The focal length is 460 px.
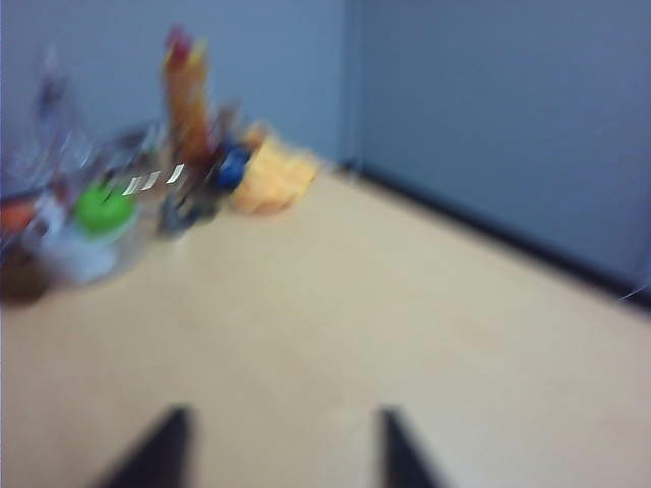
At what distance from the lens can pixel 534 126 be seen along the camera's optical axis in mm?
1544

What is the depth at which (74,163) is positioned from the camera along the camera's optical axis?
2.413 feet

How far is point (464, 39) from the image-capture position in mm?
1616

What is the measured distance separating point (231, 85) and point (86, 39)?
49.1 cm

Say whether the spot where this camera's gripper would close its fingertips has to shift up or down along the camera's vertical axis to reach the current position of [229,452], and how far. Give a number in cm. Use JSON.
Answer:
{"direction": "down", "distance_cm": 16.7}

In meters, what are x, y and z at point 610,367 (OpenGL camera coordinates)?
(0.317, -0.142, -0.527)

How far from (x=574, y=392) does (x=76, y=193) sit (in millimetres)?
695

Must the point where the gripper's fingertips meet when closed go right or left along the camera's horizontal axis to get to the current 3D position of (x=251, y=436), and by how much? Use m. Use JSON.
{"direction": "left", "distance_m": 0.071}

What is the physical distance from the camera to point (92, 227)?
2.155 ft

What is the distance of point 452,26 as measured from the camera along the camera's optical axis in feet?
5.362

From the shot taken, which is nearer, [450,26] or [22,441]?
[22,441]

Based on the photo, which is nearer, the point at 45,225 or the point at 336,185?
the point at 45,225

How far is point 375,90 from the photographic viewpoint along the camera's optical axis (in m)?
2.024

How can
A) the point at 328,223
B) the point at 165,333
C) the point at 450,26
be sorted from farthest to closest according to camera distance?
the point at 450,26 > the point at 328,223 > the point at 165,333

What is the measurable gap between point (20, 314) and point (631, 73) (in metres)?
1.508

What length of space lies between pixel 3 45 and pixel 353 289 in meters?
1.082

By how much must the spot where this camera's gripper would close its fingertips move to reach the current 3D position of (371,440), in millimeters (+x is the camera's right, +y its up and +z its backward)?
(49, -159, -363)

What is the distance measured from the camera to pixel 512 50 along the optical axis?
4.932ft

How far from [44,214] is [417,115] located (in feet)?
5.082

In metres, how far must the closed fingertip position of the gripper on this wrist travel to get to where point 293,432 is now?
0.404

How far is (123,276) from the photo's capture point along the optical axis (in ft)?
2.265

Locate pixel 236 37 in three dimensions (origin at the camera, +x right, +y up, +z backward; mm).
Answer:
(-317, 688, -1556)

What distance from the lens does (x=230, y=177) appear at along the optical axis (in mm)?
807

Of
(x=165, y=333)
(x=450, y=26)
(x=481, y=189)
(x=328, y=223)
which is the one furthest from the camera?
(x=481, y=189)

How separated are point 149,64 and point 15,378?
3.651 ft

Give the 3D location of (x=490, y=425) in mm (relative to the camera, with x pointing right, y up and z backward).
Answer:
(161, -185, -470)
